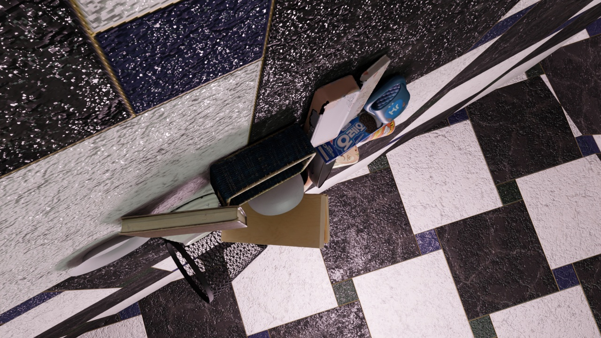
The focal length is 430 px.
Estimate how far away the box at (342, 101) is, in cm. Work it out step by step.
Opposite edges: (386, 55), (309, 138)
Real size ~ 21.0 cm
Apparent size = sqrt((386 - 309)**2 + (138 - 55)**2) = 113 px
Distance from the camera = focal length * real size / apparent size = 430 * 21.0 / 113 = 79.9 cm
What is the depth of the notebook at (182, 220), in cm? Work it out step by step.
Opposite edges: (120, 230), (246, 217)
Real size ~ 24.6 cm
Apparent size = sqrt((246 - 120)**2 + (230 - 217)**2) = 127 px
Distance from the camera = focal length * real size / apparent size = 430 * 24.6 / 127 = 83.3 cm
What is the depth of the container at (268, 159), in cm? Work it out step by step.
Opposite edges: (213, 190), (310, 143)
Real size ~ 20.7 cm
Apparent size = sqrt((310 - 213)**2 + (190 - 143)**2) = 108 px
Distance from the camera = focal length * real size / apparent size = 430 * 20.7 / 108 = 82.4 cm
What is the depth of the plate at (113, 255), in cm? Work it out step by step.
Opposite edges: (70, 275), (146, 237)
Real size ~ 17.8 cm
Apparent size = sqrt((146 - 70)**2 + (275 - 237)**2) = 85 px
Distance from the camera = focal length * real size / apparent size = 430 * 17.8 / 85 = 90.0 cm
